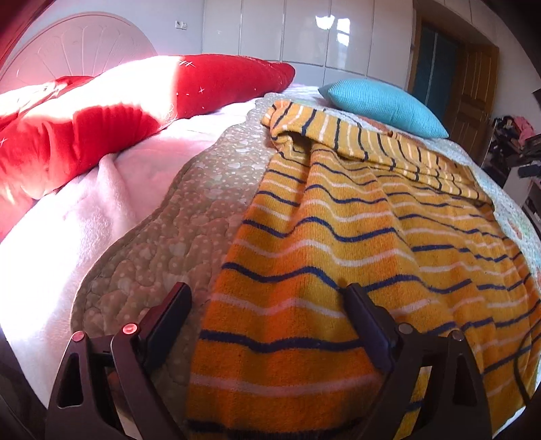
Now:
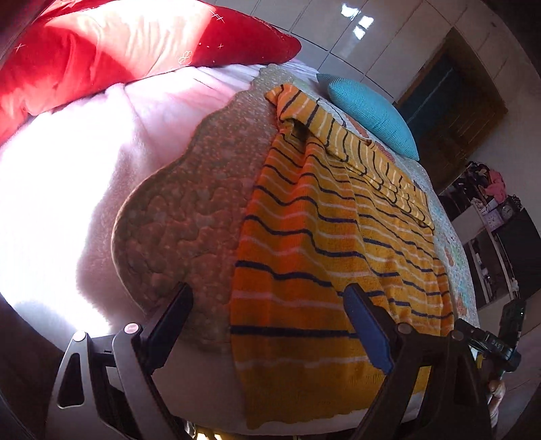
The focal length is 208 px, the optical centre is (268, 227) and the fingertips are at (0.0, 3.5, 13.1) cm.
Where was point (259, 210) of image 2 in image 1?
[241, 252]
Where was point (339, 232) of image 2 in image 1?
[372, 253]
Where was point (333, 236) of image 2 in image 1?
[364, 261]
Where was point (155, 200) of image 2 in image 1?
[120, 265]
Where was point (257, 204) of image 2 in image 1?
[238, 246]
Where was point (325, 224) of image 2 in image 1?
[350, 248]
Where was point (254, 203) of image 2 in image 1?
[235, 245]
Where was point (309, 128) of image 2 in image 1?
[306, 134]
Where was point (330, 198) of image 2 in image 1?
[351, 209]
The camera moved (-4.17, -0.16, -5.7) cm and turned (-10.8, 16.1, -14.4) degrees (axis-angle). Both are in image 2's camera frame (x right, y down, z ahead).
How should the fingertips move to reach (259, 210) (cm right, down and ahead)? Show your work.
Match in image 1: (241, 252)
Lens distortion: small
With the camera's turn undone = (241, 252) rotated by (10.8, -16.1, 14.4) degrees = (177, 197)
Shift in x = 177 - 259 = -82 px
Pixels from centre = 177 - 268 = -91 px
Depth = (focal length * move right - pixels from centre * move ahead) / shift = (208 * (-4.17) - (-91) * (-5.7)) / (-82) = (-867.36 - 518.7) / (-82) = -1386.06 / (-82) = 16.9 cm
Right of the camera = (x - centre x) * depth / focal length = (259 - 268) * 16.9 / 208 = -0.7 cm
Down from the camera = (y - centre y) * depth / focal length = (210 - 227) * 16.9 / 208 = -1.4 cm
From the fingertips = (right, down, depth) - fingertips = (-0.7, -1.4, 16.9) - (0.0, 3.5, 13.1) = (-0.7, -4.9, 3.8) cm
Between the fingers? no
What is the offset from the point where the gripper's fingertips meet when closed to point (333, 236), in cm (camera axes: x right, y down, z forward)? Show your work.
Match in image 1: (364, 261)
Lens distortion: small
With the camera's turn undone = (364, 261) rotated by (10.8, -16.1, 14.4) degrees = (294, 234)
Shift in x = 294 - 333 = -39 px
Pixels from centre = 294 - 268 = 26 px
Depth = (focal length * move right - pixels from centre * move ahead) / shift = (208 * (-4.17) - 26 * (-5.7)) / (-39) = (-867.36 - (-148.2)) / (-39) = -719.16 / (-39) = 18.4 cm
Right of the camera: about 6.0 cm
Down from the camera: about 0.9 cm
From the fingertips = (right, down, depth) - fingertips = (6.0, 0.9, 18.4) - (0.0, 3.5, 13.1) = (6.0, -2.6, 5.3) cm
Between the fingers? no
